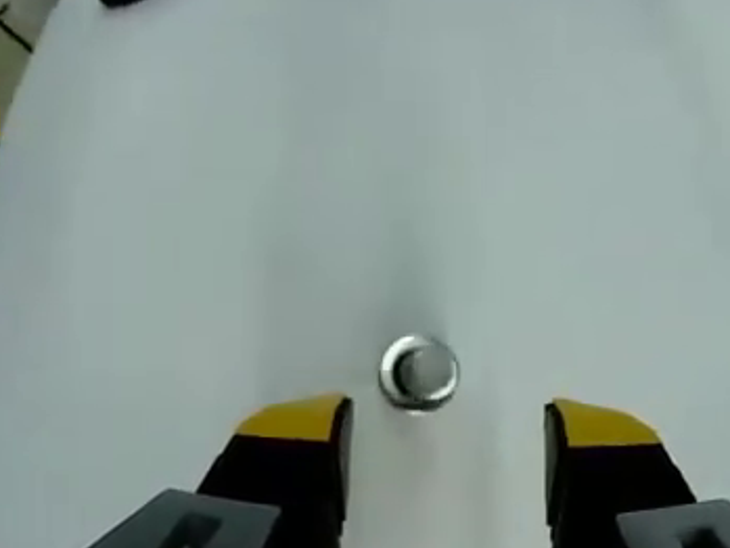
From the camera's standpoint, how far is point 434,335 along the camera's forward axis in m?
0.217

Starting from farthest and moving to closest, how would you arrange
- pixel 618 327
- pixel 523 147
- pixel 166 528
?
pixel 523 147, pixel 618 327, pixel 166 528

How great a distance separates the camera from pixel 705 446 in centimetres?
19.6

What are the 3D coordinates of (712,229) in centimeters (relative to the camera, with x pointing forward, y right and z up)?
(22.7, 22.7, 2.2)

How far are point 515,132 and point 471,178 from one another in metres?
0.044

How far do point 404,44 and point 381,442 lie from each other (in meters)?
0.234

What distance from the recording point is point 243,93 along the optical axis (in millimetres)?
250

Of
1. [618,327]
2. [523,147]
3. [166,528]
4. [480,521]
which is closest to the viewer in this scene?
[166,528]

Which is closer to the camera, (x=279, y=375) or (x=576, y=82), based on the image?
(x=279, y=375)

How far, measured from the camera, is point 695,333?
21.2cm

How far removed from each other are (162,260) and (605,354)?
0.244m

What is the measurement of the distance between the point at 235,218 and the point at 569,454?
0.656 ft

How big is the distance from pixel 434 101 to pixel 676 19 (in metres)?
0.259

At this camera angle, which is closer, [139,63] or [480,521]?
[480,521]

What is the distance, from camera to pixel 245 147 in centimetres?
24.1

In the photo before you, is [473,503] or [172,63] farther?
[172,63]

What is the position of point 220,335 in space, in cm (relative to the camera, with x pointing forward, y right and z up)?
(21.7, -7.4, -3.2)

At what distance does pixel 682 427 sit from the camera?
0.655ft

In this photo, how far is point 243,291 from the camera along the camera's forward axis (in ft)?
0.730

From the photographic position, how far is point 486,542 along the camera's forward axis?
0.191m

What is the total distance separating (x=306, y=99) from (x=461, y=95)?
9.4 centimetres

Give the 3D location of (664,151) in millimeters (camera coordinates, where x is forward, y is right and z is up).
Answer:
(240, 199, 78)

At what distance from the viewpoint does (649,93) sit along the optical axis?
251mm
